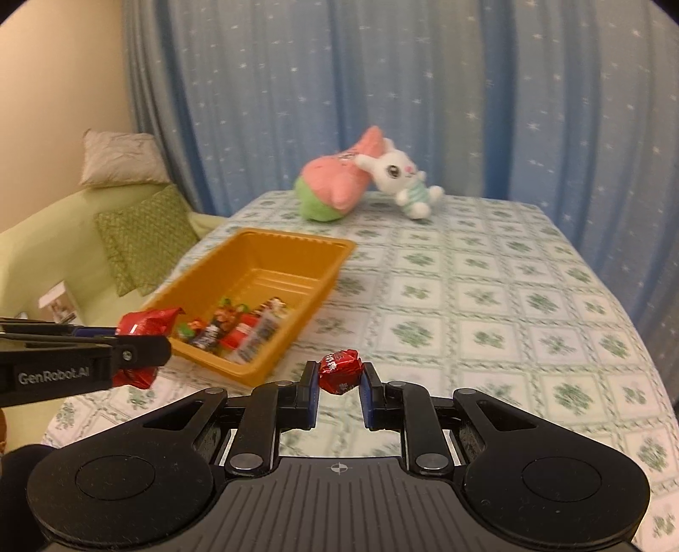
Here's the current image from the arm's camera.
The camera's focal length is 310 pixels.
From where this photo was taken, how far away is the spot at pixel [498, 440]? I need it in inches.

~2.4 inches.

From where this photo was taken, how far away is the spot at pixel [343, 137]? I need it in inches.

~39.4 inches.

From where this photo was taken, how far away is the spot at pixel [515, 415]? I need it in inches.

~2.8 inches.

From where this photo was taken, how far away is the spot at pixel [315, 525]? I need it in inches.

~1.6 inches.

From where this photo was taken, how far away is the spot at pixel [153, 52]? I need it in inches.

~37.4 inches.

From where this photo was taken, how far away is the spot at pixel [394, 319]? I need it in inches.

~16.4 inches.

